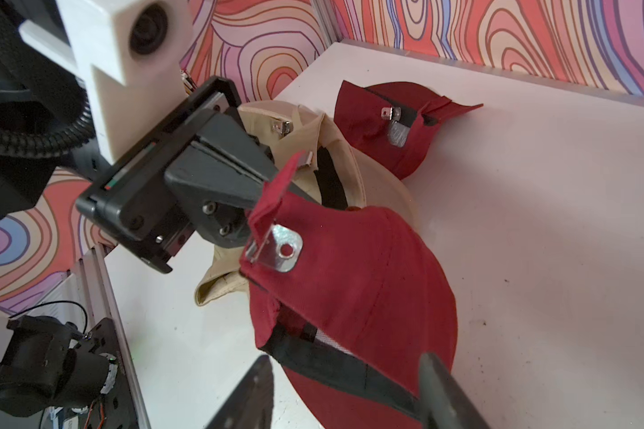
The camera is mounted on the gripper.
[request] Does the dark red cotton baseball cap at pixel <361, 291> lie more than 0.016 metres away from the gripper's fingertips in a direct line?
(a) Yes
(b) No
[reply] a
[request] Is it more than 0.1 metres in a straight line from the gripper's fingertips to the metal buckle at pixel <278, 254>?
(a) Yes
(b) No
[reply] b
